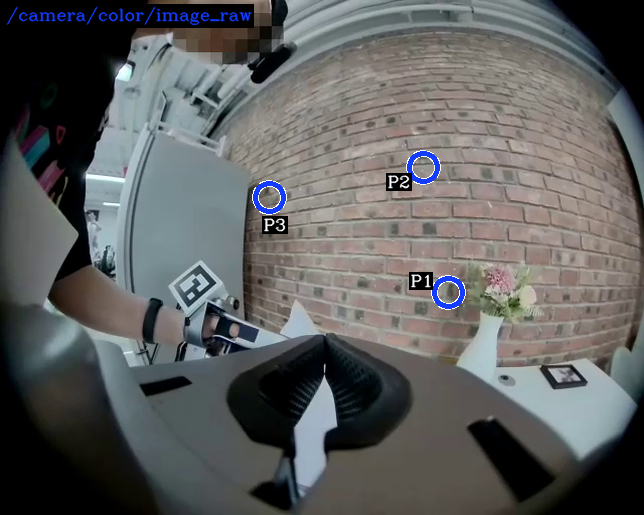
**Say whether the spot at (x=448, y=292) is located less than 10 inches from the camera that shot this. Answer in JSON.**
{"value": false}

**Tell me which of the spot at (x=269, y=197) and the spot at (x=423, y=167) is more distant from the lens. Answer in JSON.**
{"value": "spot at (x=269, y=197)"}

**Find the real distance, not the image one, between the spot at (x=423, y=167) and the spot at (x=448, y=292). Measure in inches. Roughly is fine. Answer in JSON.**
{"value_in": 16}

